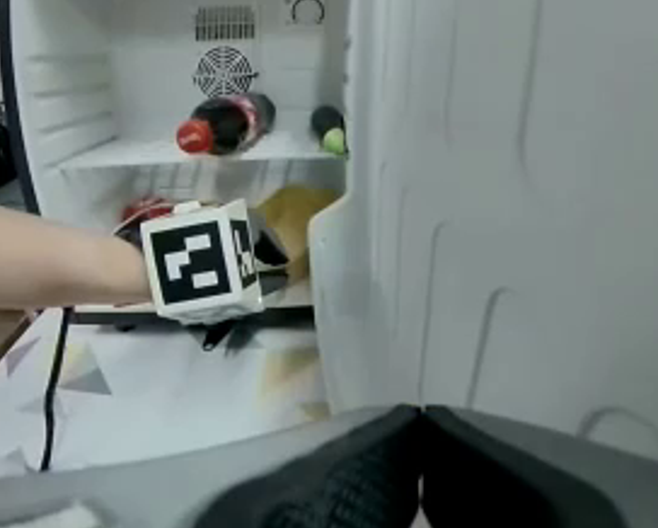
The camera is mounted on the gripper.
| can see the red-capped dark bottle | YES |
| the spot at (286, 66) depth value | 50 cm |
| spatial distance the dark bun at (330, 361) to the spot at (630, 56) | can't see any dark bun |
